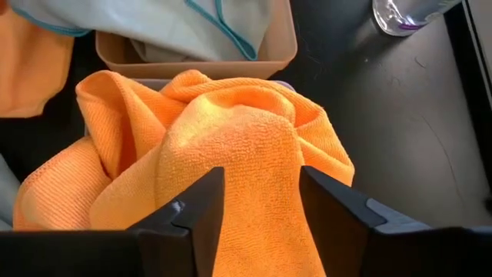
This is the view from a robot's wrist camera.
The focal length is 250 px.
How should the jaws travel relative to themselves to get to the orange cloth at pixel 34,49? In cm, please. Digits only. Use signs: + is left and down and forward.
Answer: [+22.2, -5.2, +16.9]
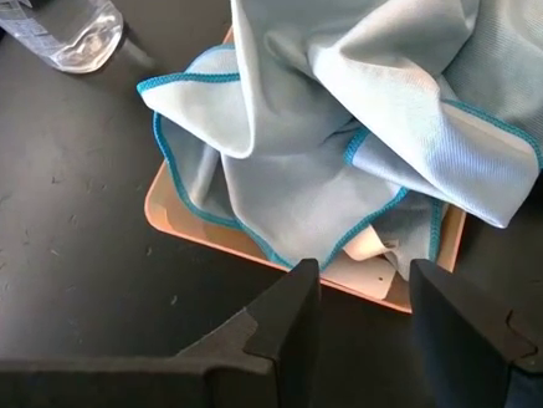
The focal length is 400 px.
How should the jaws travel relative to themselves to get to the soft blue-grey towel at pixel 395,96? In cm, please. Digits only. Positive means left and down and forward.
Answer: [-1.9, -4.0, +8.6]
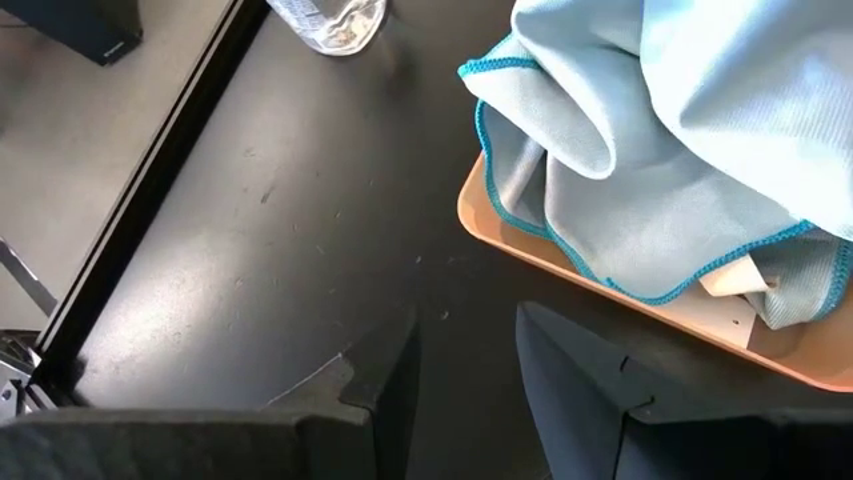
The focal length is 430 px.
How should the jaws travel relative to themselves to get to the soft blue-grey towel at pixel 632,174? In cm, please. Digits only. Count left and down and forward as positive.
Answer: [-7.6, -2.1, +8.7]
